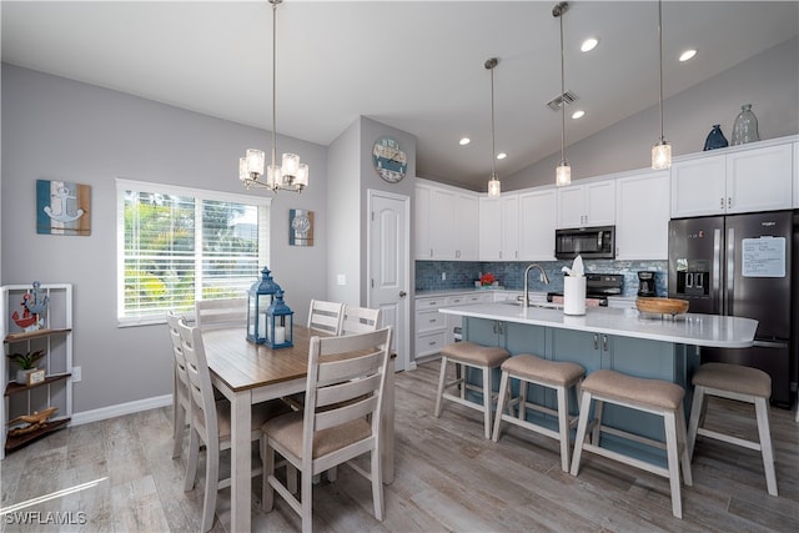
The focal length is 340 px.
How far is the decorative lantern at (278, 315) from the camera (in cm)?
212.7
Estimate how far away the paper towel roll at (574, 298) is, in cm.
238.9
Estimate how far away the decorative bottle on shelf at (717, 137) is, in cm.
357.2
